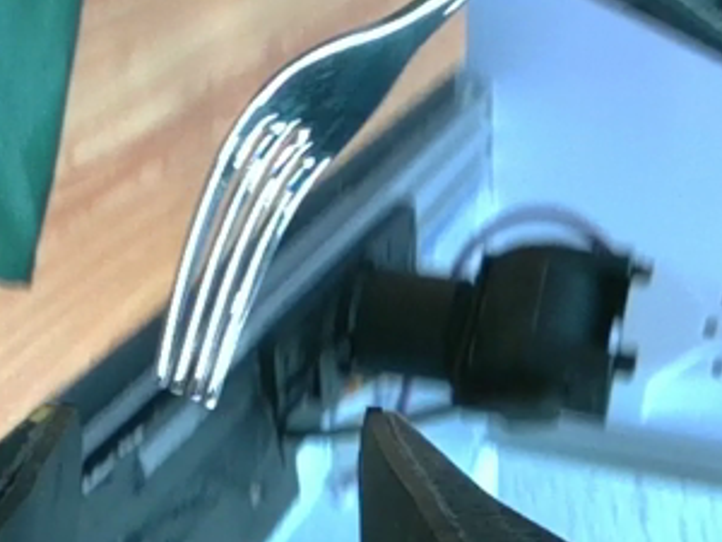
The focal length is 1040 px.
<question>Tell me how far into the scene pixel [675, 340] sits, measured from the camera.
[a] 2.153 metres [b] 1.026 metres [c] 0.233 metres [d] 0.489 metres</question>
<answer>[d]</answer>
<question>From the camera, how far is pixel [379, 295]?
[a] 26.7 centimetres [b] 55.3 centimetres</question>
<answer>[b]</answer>
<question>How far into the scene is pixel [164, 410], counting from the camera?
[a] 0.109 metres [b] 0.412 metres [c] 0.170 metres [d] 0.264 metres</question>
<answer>[b]</answer>
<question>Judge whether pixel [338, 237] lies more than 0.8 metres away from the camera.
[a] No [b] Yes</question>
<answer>[a]</answer>
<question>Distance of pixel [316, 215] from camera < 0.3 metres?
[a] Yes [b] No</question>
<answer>[b]</answer>
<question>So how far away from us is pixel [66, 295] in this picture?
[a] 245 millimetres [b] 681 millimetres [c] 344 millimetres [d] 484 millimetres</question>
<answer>[c]</answer>
